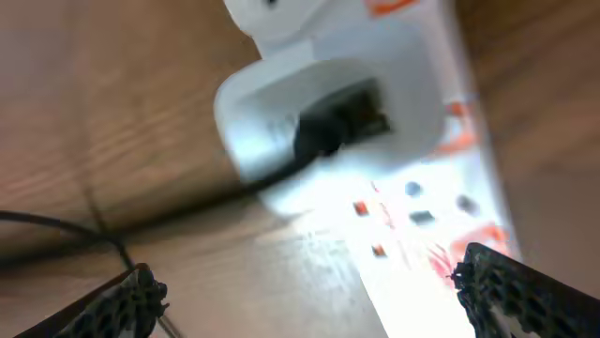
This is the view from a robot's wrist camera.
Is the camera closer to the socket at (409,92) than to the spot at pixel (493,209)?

yes

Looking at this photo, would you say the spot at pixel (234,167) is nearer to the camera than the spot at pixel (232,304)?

yes

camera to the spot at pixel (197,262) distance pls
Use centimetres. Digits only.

19.8

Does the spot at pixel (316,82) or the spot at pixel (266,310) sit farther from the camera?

spot at pixel (266,310)

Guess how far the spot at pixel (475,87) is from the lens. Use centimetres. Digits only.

12.4

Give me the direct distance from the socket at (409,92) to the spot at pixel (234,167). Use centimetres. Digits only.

10.9

